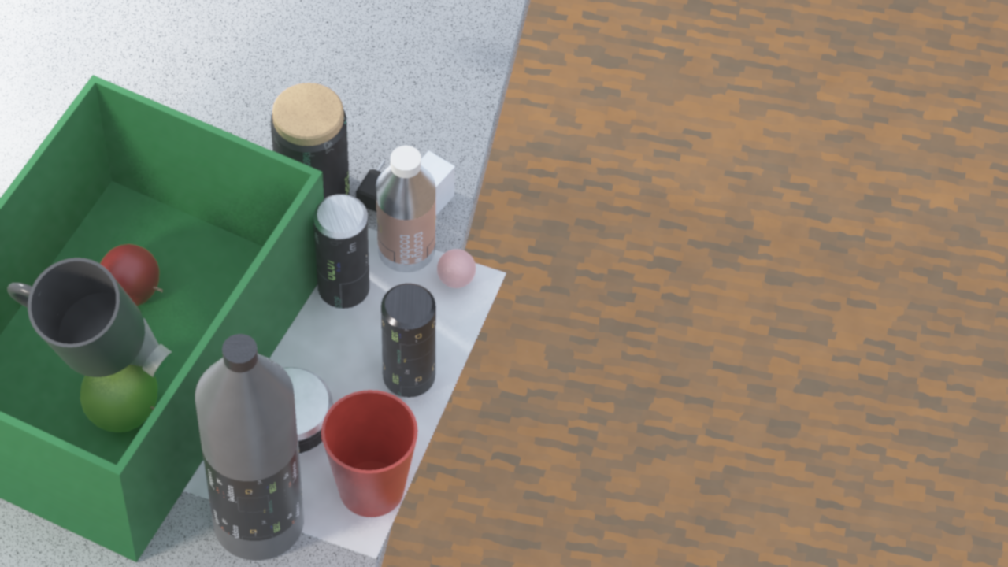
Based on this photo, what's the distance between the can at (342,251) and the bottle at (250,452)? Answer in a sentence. From the can at (342,251) to the bottle at (250,452) it is 1 ft.
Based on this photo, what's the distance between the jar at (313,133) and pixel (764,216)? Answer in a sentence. From the jar at (313,133) to pixel (764,216) it is 4 ft.
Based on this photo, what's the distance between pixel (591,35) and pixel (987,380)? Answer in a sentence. From pixel (591,35) to pixel (987,380) it is 3 ft.
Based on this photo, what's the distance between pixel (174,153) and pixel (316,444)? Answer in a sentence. From pixel (174,153) to pixel (316,444) it is 1 ft.
